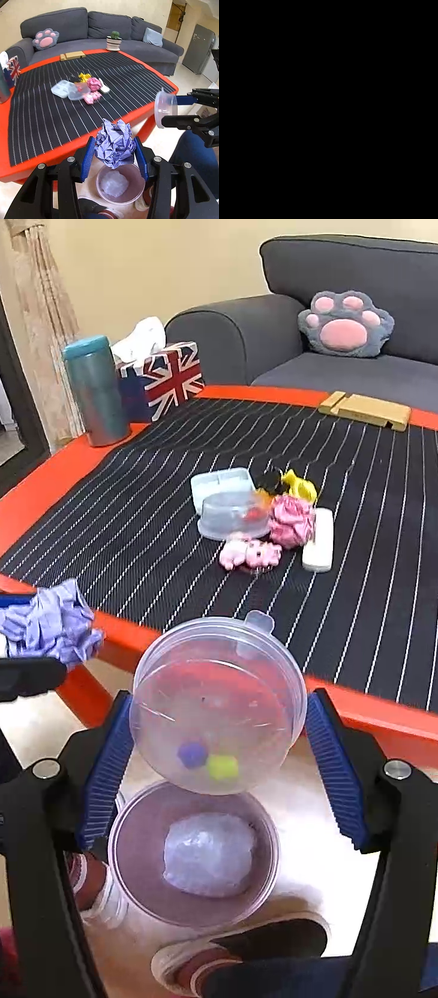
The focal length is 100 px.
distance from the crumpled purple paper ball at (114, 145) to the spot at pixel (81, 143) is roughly 105 mm
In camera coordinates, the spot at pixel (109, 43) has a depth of 539 mm.
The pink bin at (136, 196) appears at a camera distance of 306 mm.
